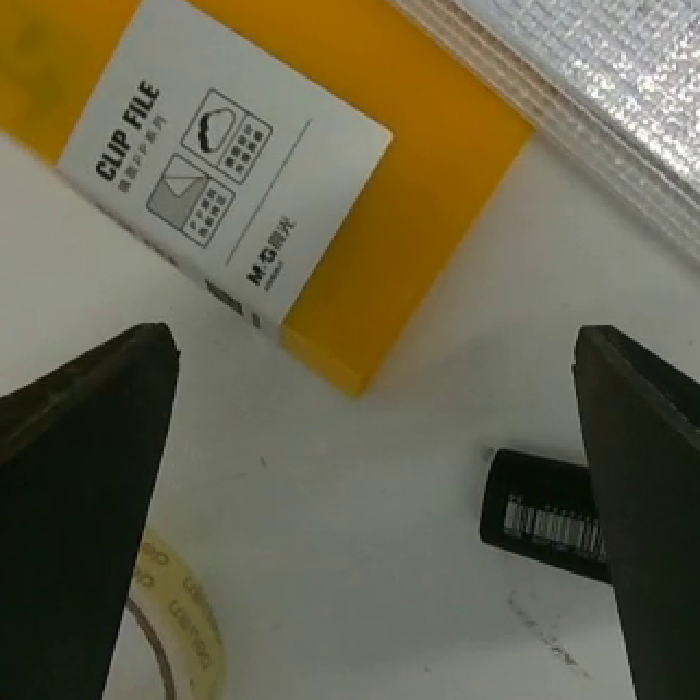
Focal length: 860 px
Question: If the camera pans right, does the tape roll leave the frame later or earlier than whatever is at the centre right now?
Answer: earlier

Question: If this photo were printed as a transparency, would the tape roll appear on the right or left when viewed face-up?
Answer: left

